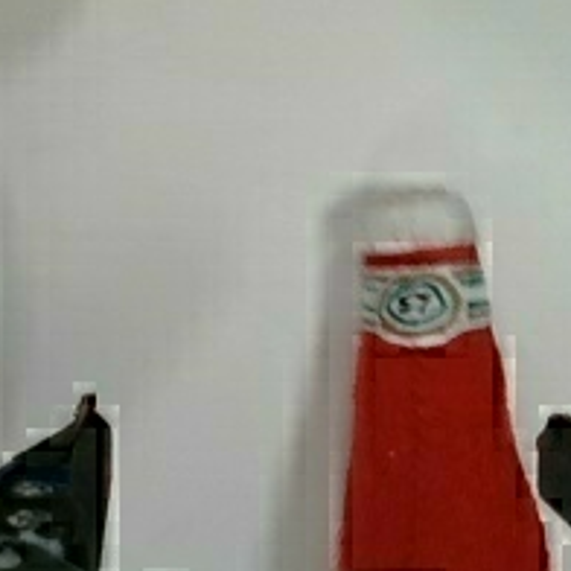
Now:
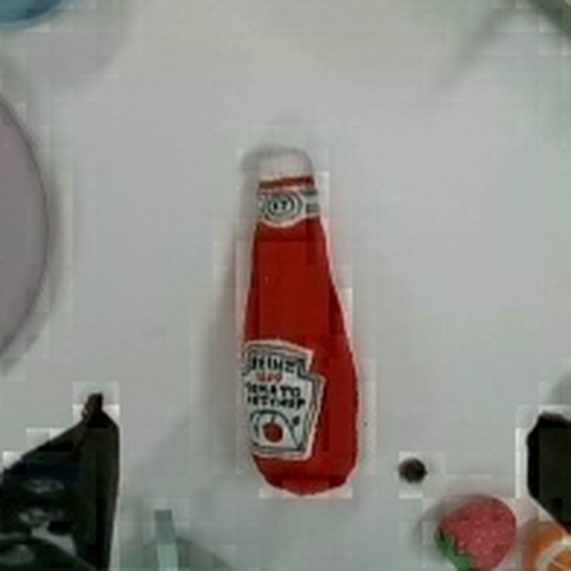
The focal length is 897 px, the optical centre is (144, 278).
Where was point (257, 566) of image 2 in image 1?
out of view
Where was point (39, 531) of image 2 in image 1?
on the gripper
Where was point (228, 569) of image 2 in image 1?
out of view
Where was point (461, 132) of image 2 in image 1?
out of view
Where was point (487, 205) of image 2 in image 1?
out of view
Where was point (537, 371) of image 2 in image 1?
out of view
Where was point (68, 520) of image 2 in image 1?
on the gripper
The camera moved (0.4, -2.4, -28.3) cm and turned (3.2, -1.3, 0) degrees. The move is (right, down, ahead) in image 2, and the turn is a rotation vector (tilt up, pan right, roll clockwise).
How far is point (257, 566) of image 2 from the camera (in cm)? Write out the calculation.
Match in image 1: out of view, so can't triangulate
Depth ≈ 51.8 cm
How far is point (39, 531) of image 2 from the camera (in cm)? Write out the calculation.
Match in image 1: it moves with the camera, so can't triangulate
Depth ≈ 11.2 cm
